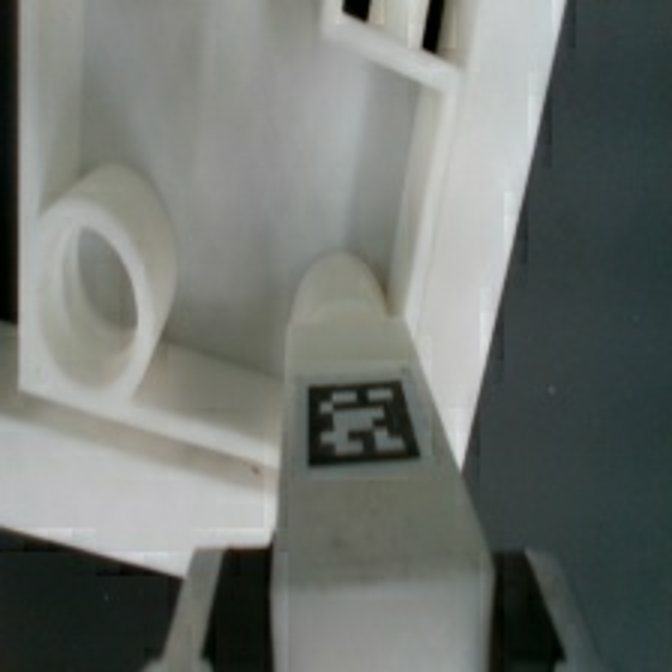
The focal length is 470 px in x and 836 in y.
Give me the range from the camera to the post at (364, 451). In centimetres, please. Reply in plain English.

The depth of the post at (364, 451) is 8.0 cm.

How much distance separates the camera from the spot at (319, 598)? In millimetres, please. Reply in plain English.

The spot at (319, 598) appears at a camera distance of 64 mm.

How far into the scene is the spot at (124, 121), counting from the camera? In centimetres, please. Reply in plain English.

In this image, the depth of the spot at (124, 121) is roughly 13.8 cm.

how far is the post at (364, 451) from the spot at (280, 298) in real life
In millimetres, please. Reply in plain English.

The distance of the spot at (280, 298) from the post at (364, 451) is about 79 mm.

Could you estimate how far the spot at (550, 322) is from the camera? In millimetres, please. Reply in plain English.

The range from the camera to the spot at (550, 322) is 166 mm.

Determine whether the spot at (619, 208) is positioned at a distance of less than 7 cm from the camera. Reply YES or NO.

NO

